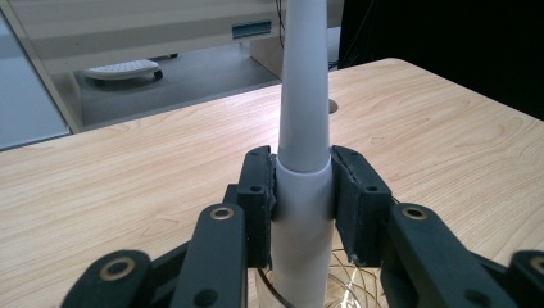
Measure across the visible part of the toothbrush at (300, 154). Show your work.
Real size ≈ 1.7 cm
Edges: (277, 154), (330, 154)
Size in pixels = 330 - 277 = 53 px
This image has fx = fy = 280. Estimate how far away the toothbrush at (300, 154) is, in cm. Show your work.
Depth = focal length · real size / size in pixels = 280 · 1.7 / 53 = 9.0 cm
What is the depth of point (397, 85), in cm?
45.3
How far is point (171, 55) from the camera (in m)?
1.87
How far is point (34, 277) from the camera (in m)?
0.21
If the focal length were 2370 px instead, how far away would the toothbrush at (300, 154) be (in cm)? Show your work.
Depth = focal length · real size / size in pixels = 2370 · 1.7 / 53 = 76.0 cm
